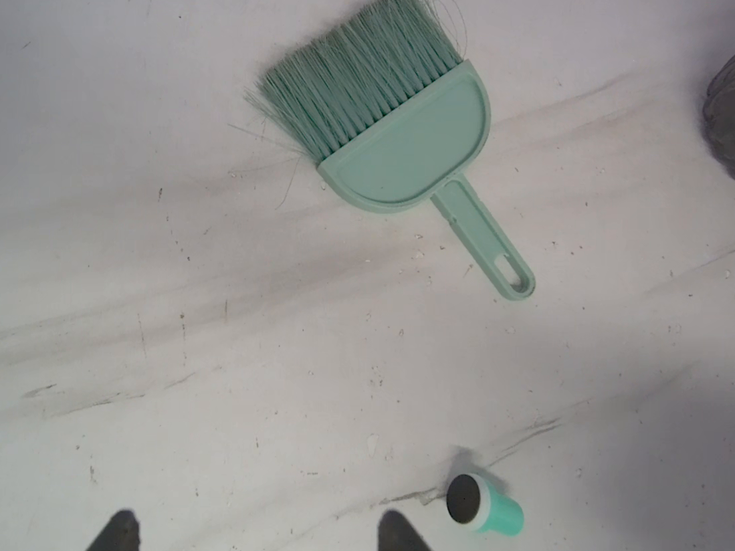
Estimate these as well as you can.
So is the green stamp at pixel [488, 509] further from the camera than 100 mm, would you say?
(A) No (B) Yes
(B)
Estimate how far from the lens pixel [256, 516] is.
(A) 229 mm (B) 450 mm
(A)
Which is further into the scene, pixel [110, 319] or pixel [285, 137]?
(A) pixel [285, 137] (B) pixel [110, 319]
(A)
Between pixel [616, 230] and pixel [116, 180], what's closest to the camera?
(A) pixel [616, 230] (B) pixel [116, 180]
(B)
